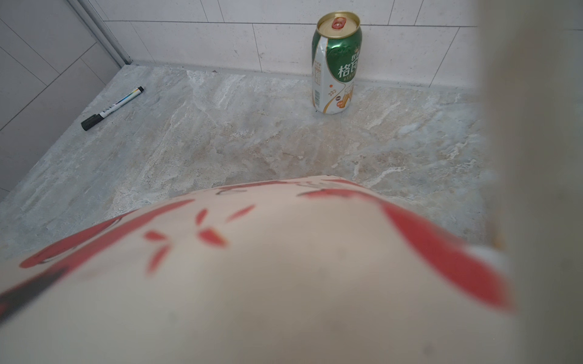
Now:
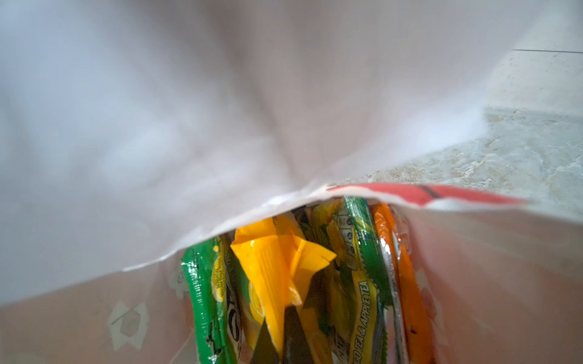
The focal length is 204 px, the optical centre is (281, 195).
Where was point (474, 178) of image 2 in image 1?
[460, 159]
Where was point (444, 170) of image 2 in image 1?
[430, 152]
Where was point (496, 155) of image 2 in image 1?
[479, 135]
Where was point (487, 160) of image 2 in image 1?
[471, 140]
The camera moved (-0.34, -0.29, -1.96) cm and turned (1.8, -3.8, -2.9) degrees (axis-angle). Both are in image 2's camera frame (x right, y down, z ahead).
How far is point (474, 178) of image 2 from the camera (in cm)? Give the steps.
Match in image 1: (460, 159)
Lens distortion: small
With the camera's turn undone = (460, 159) rotated by (-1.8, 3.8, 2.9) degrees = (486, 173)
Disparity in x = 486 − 474 = 12 px
Pixels from centre = 486 − 281 = 205 px
Depth = (focal length × move right − pixels from centre × move ahead) ÷ disparity = (204 × (-0.34) − 205 × (-1.96)) ÷ 12 = (-69.36 − (-401.8)) ÷ 12 = 332.44 ÷ 12 = 27.7 cm
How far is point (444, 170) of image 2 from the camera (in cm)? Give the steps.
Match in image 1: (430, 152)
Lens distortion: small
With the camera's turn undone = (430, 152) rotated by (-1.8, 3.8, 2.9) degrees = (453, 165)
Disparity in x = 453 − 444 = 9 px, too small to triangulate
Depth by eye ≈ 30.1 cm
